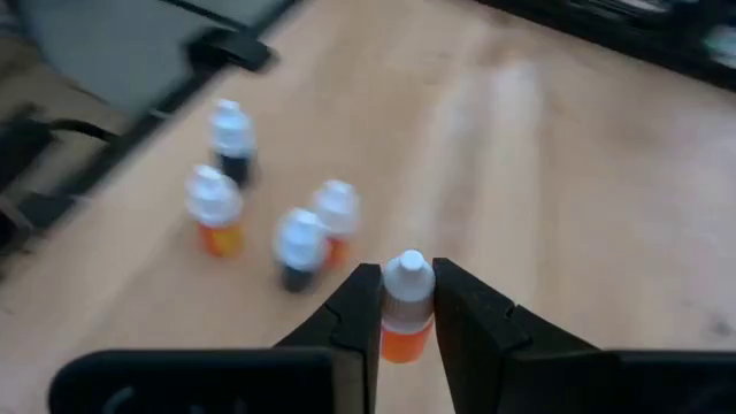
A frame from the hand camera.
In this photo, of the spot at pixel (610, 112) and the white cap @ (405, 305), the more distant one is the spot at pixel (610, 112).
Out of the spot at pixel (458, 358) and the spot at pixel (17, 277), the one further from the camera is the spot at pixel (17, 277).
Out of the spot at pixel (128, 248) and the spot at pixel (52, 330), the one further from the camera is the spot at pixel (128, 248).
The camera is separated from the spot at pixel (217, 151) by 0.176 m.
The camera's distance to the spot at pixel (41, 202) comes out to 0.168 m.
